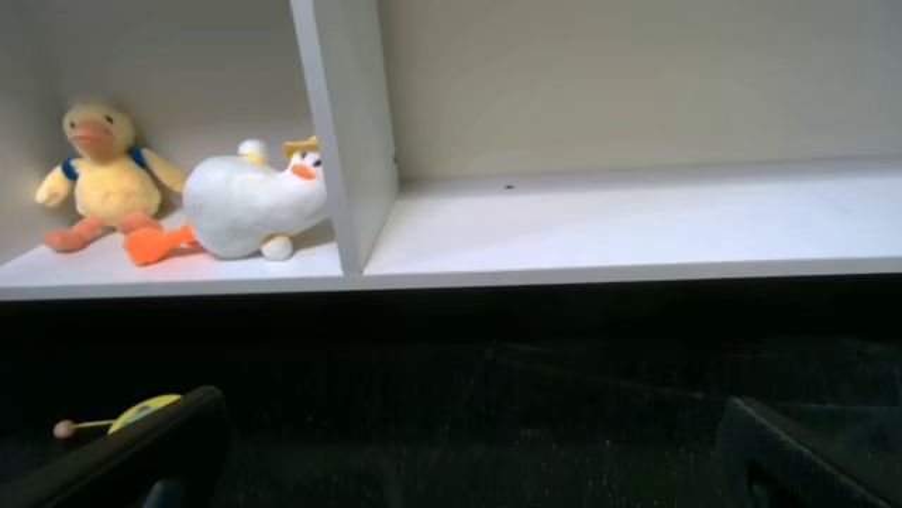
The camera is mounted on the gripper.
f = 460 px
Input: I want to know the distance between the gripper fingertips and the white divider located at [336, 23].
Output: 265 mm
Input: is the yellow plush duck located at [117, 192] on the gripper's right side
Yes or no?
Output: no
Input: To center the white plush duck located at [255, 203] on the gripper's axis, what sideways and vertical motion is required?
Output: 143 mm left; 48 mm down
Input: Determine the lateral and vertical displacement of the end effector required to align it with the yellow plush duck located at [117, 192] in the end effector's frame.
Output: 301 mm left; 68 mm down
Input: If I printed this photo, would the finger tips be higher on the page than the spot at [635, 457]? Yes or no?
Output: yes
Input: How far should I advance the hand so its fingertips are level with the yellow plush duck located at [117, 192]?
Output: 309 mm
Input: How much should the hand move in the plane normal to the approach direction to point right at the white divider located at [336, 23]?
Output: 75 mm left; 67 mm up
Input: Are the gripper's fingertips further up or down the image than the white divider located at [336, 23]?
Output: down
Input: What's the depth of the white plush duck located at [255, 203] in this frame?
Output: 329 mm
